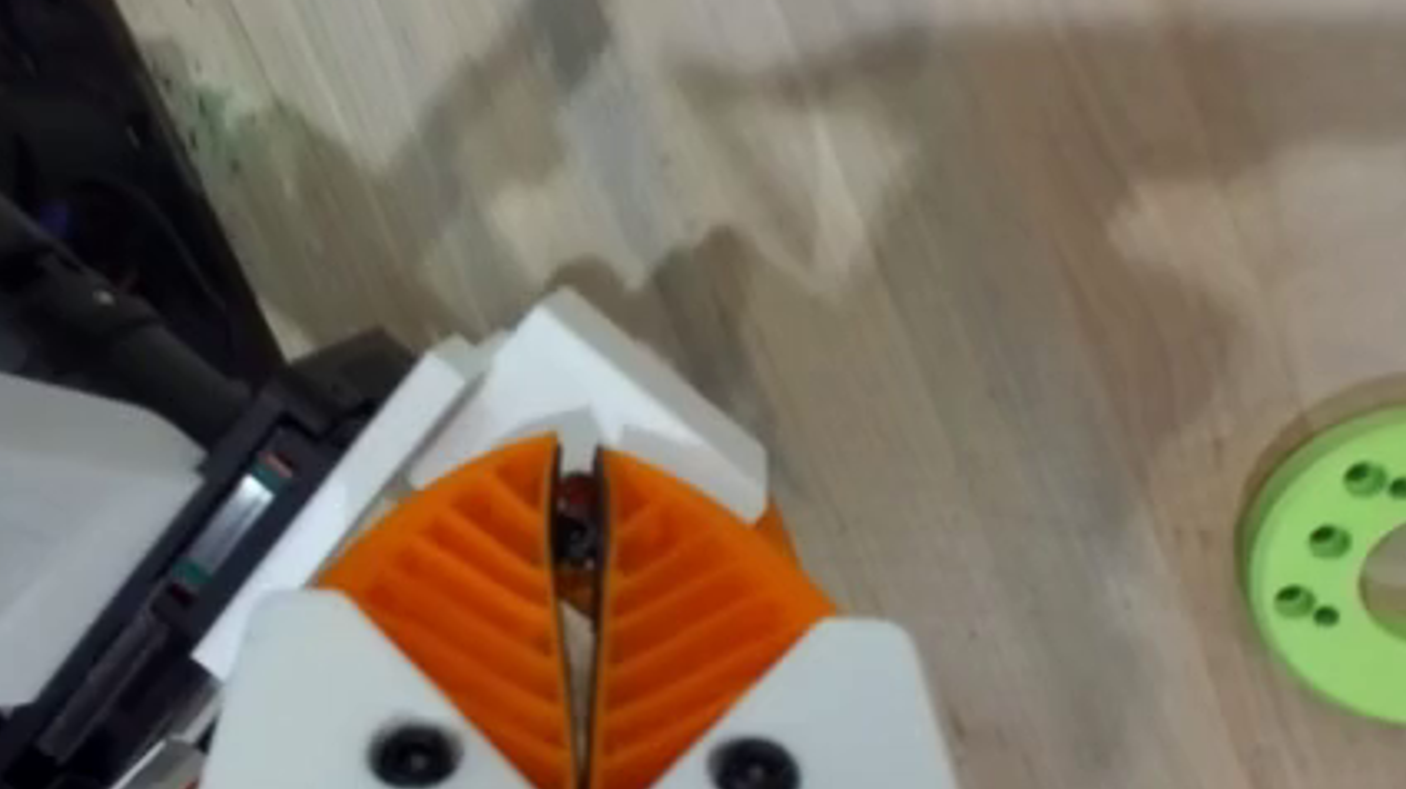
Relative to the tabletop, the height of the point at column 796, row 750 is 28.1 centimetres.
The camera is 36.5 centimetres above the tabletop.
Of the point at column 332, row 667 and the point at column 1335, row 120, the point at column 332, row 667 is higher.
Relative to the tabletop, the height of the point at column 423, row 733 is 28.8 centimetres.
